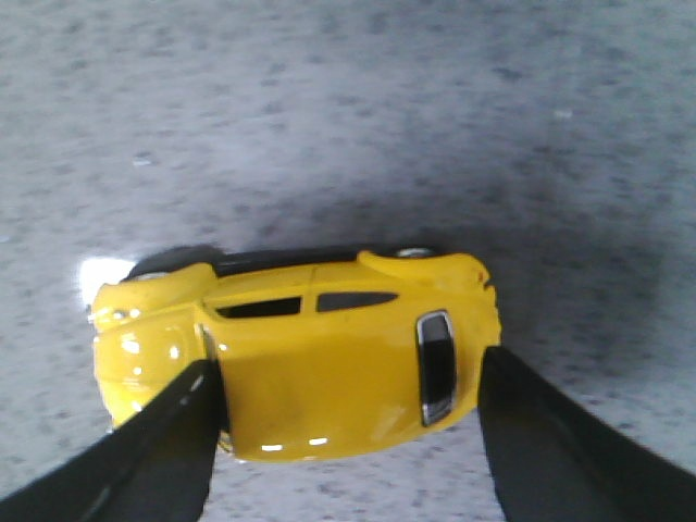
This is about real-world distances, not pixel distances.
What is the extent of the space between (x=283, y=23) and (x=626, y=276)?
11.4cm

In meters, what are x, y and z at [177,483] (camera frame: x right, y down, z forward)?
(-0.027, 0.038, 0.088)

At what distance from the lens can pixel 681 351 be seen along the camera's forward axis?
15.2cm

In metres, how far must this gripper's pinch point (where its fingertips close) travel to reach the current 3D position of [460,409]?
0.023

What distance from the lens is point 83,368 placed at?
15.2 centimetres

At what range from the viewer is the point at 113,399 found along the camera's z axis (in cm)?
12.1

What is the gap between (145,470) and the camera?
0.253 ft

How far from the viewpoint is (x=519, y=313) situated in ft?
0.493

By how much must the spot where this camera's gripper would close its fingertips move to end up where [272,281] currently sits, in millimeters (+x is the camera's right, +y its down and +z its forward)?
(-20, -24, 10)

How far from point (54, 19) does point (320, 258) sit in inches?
3.57

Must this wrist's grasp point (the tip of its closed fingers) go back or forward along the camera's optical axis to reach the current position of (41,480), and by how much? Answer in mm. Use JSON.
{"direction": "back", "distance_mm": 44}

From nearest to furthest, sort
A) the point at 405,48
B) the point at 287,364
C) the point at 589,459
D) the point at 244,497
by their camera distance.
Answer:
the point at 589,459 → the point at 287,364 → the point at 405,48 → the point at 244,497

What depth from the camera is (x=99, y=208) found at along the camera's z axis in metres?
0.145

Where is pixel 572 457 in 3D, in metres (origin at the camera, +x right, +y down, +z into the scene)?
(0.031, 0.029, 0.074)

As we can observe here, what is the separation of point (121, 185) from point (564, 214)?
119mm

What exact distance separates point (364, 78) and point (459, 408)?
0.276ft

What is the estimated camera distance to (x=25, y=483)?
15.9 cm

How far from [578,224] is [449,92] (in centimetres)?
5.0

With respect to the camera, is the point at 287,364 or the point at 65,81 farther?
the point at 65,81

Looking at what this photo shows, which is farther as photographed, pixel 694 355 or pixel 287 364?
pixel 694 355

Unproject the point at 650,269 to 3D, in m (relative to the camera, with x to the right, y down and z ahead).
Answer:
(0.084, 0.006, 0.148)

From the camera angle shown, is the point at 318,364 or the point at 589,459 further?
the point at 318,364

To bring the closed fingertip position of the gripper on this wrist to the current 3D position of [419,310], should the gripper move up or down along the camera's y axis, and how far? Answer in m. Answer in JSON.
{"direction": "up", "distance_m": 0.019}

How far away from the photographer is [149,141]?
142mm

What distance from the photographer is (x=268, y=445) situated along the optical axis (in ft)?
0.366

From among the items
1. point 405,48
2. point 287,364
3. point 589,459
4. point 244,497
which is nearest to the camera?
point 589,459

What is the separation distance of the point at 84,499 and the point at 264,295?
6.0cm
